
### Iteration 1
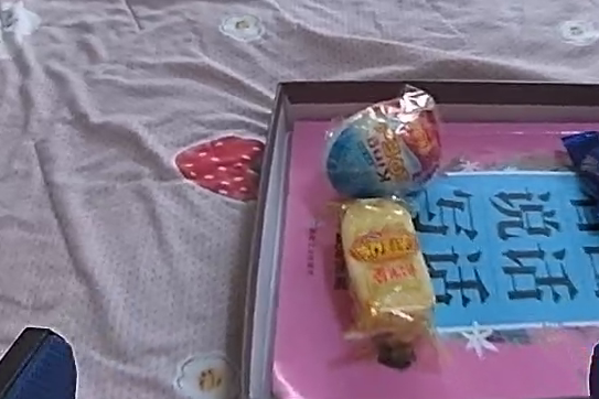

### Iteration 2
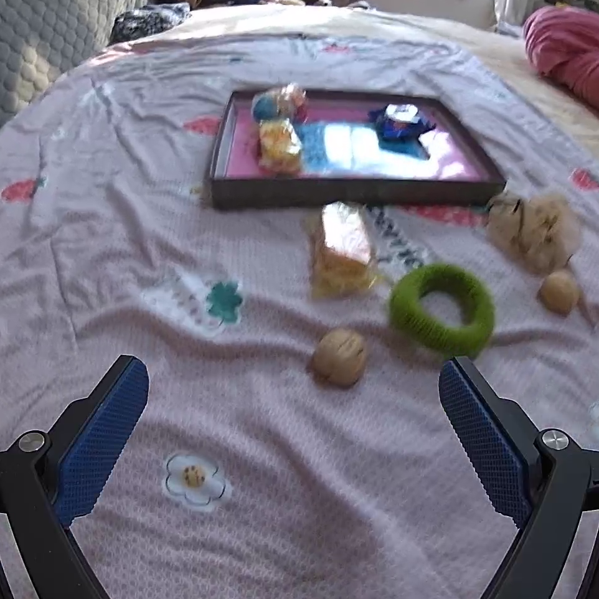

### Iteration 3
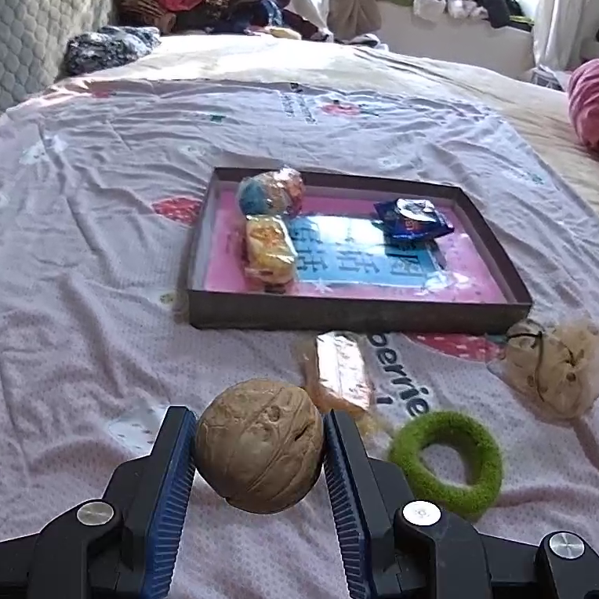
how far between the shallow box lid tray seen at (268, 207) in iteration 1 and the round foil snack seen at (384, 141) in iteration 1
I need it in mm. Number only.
75
